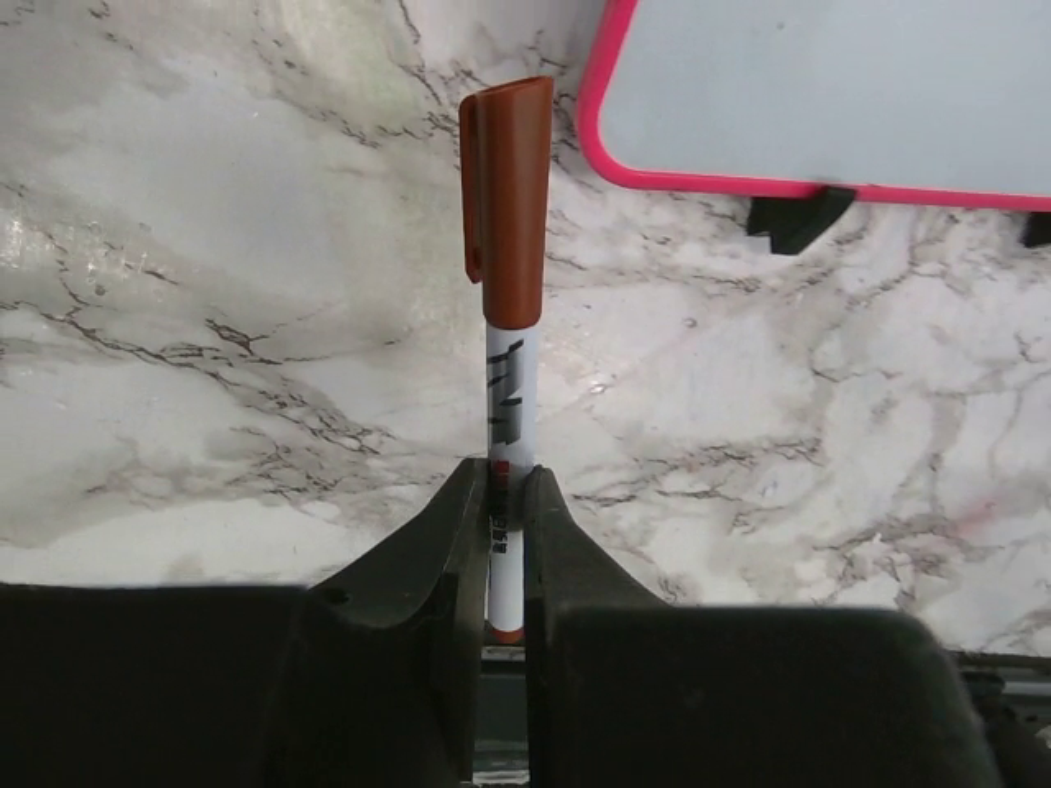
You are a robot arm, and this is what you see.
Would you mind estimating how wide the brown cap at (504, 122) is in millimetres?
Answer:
Side to side, the width of the brown cap at (504, 122) is about 14mm.
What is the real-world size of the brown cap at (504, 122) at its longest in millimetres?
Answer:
The physical length of the brown cap at (504, 122) comes to roughly 40mm.
